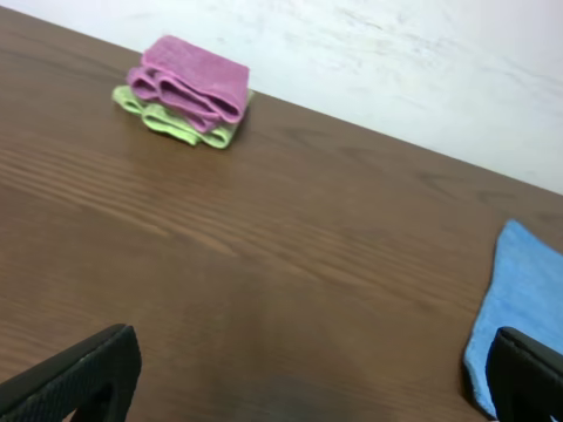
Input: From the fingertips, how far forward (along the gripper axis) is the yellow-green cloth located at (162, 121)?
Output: roughly 34.1 centimetres
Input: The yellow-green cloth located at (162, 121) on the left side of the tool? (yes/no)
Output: yes
